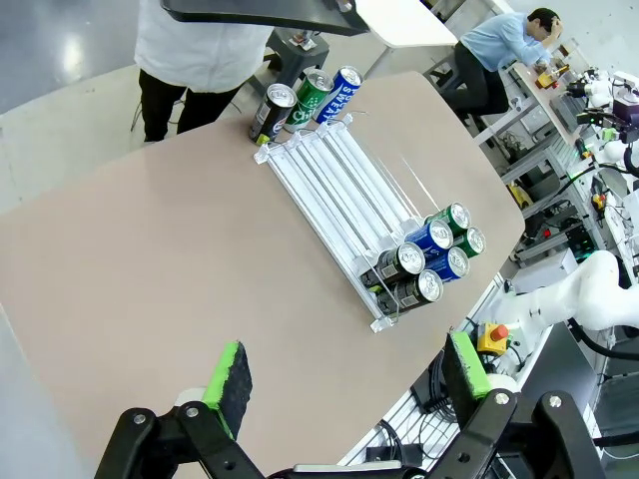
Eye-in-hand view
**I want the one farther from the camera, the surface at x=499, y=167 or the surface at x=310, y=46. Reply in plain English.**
Comparing how far the surface at x=499, y=167 and the surface at x=310, y=46 are from the camera, the farther is the surface at x=499, y=167.

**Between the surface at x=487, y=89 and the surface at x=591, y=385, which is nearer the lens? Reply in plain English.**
Between the surface at x=591, y=385 and the surface at x=487, y=89, the one closer to the camera is the surface at x=591, y=385.

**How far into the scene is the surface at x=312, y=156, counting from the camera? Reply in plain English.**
The surface at x=312, y=156 sits 68 cm from the camera.

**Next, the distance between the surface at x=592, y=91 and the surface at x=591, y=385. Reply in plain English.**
A straight line from the surface at x=592, y=91 to the surface at x=591, y=385 would be 172 cm long.

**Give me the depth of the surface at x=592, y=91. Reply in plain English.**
From where the picture was taken, the surface at x=592, y=91 is about 163 cm away.

